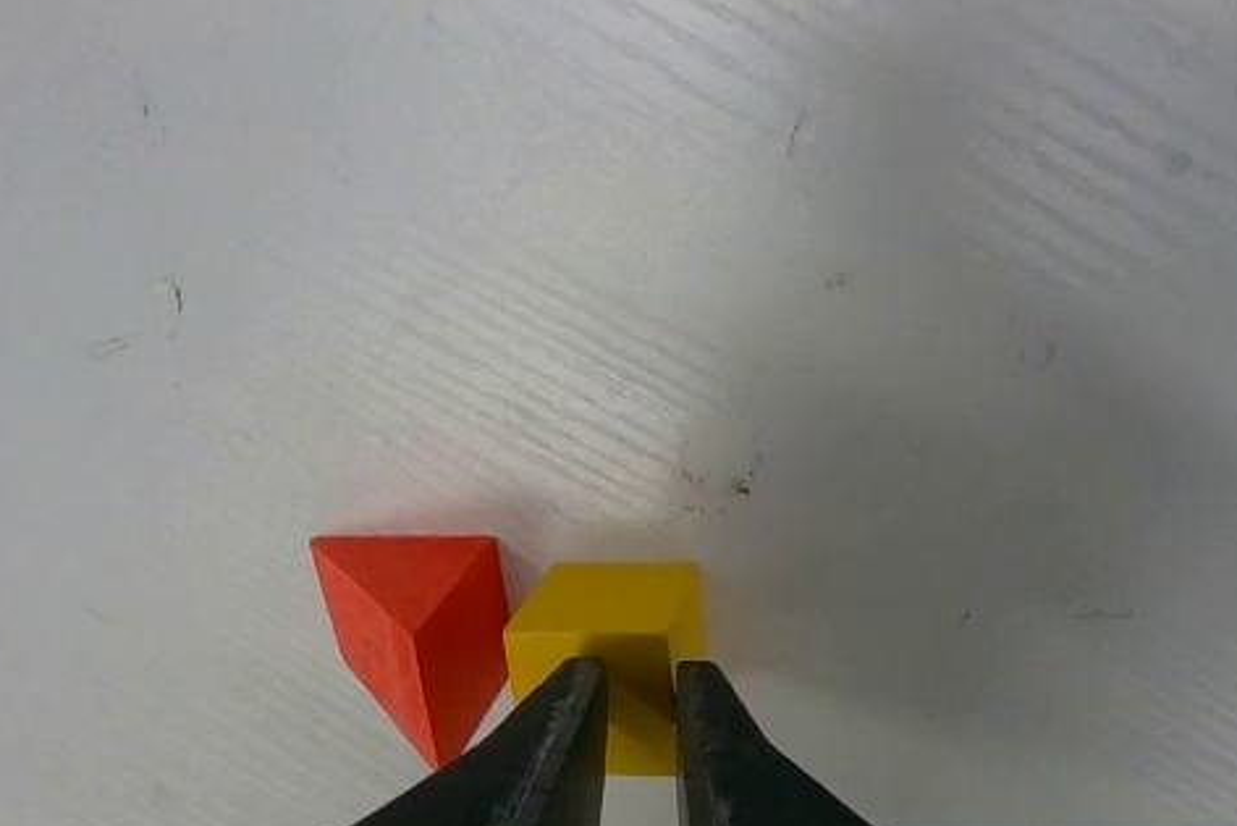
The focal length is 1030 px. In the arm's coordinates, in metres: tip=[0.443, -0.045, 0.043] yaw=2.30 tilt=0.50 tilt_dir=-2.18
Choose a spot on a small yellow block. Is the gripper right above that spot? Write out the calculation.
Small yellow block: pixel (632, 617)
Going straight down, the gripper lands at: (641, 679)
Offset right in the image ≈ 0.000 m
Offset up in the image ≈ 0.008 m
Image right, in the arm's axes = (cos(yaw), sin(yaw)) = (cos(2.30), sin(2.30)) = (-0.666, 0.746)
Image up, in the arm's axes = (-sin(yaw), cos(yaw)) = (-0.746, -0.666)
Move = offset right · image right + offset up · image up = 0.000 · (-0.666, 0.746) + 0.008 · (-0.746, -0.666) = (-0.006, -0.005) m
Goal = tip + move = (0.443, -0.045) + (-0.006, -0.005) = (0.437, -0.050) m
Distance to move = √((-0.006)² + (-0.005)²) = 0.008 m
Lined up (within 0.02 m)? 0.008 < 0.02, so yes
